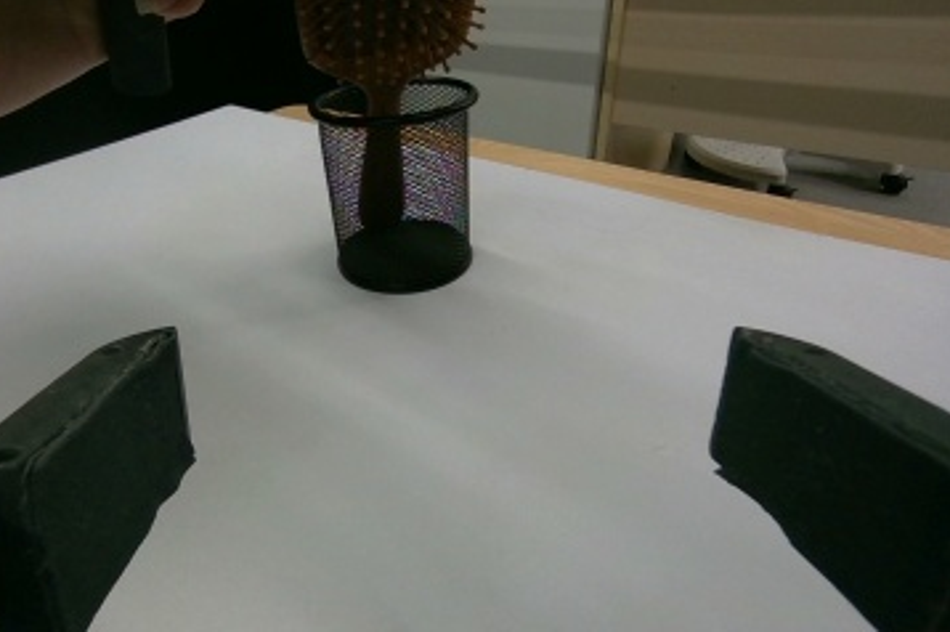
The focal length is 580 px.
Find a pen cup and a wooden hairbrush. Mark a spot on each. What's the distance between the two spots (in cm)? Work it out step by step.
Pen cup: at (407, 253), depth ≈ 31.5 cm
Wooden hairbrush: at (375, 38), depth ≈ 26.1 cm
Gap across the image ≈ 9.4 cm
Depth gap = 31.5 - 26.1 = 5.4 cm
Total distance = √(gap across the image² + depth gap²) = √(9.4² + 5.4²) = 10.8 cm
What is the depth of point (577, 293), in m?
0.315
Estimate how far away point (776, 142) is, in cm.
124.1
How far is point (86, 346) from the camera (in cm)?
30.5
